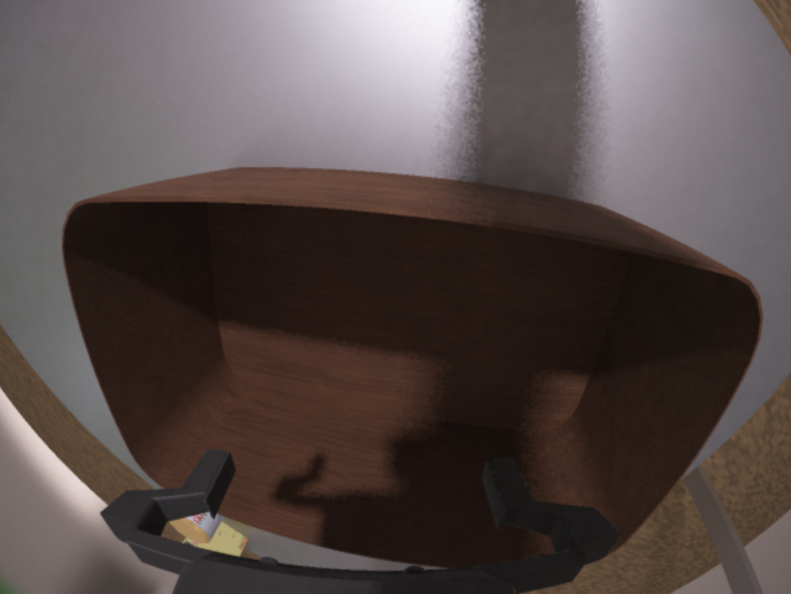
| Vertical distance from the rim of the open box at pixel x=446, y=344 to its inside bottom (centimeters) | 15.8 centimetres |
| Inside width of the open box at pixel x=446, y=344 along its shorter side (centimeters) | 22.7 centimetres |
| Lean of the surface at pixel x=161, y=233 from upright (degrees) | 0 degrees |
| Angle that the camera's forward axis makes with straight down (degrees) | 24 degrees |
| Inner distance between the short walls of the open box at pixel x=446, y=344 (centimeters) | 37.3 centimetres |
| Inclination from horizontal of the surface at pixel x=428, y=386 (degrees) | 0 degrees |
